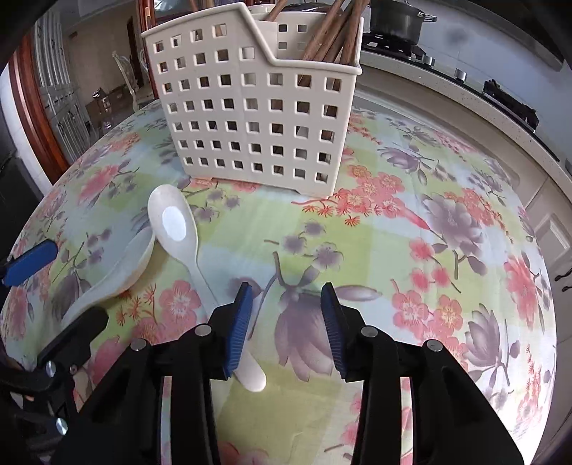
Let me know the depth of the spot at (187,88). Somewhere near 120mm.
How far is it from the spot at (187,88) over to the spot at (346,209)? It's about 157mm.
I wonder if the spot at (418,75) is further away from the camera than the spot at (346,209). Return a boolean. true
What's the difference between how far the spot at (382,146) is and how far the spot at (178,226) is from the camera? 91mm, approximately.
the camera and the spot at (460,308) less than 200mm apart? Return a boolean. true
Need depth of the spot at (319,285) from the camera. The depth is 136mm.
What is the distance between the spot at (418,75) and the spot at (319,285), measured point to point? Around 533mm, point to point.
